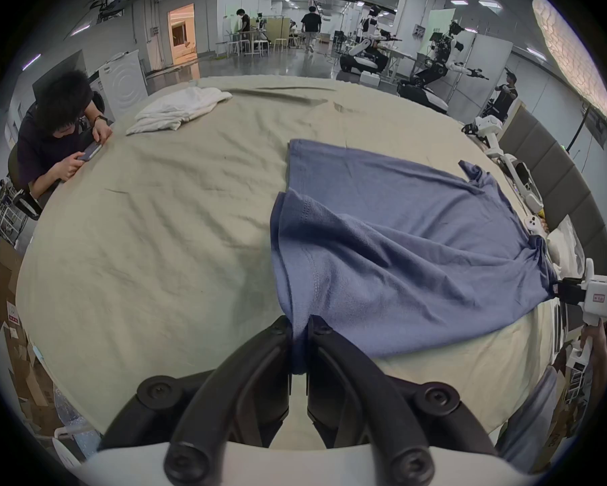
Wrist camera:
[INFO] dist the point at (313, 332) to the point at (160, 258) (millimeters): 206
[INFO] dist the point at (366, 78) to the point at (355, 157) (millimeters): 3269
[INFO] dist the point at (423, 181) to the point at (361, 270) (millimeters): 244
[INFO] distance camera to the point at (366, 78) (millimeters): 2189
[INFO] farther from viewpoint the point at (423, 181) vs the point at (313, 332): point at (423, 181)
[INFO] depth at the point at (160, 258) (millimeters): 188
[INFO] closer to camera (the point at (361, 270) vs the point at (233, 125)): point at (361, 270)
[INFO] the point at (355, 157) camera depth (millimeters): 296
